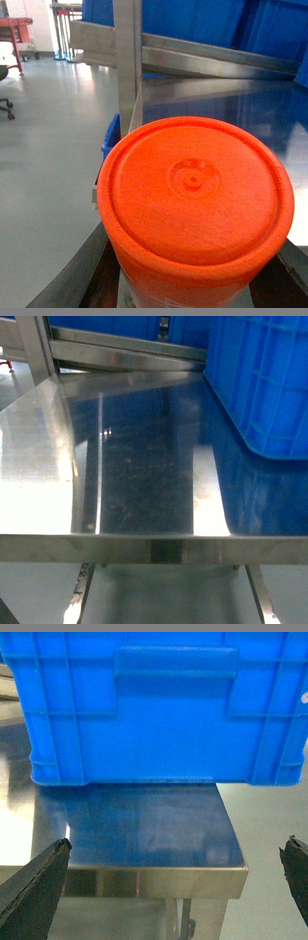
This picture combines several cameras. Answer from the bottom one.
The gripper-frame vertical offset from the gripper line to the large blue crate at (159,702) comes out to 12 mm up.
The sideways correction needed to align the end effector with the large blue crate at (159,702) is 2 mm to the left.
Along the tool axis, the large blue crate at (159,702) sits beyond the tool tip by 191 mm.
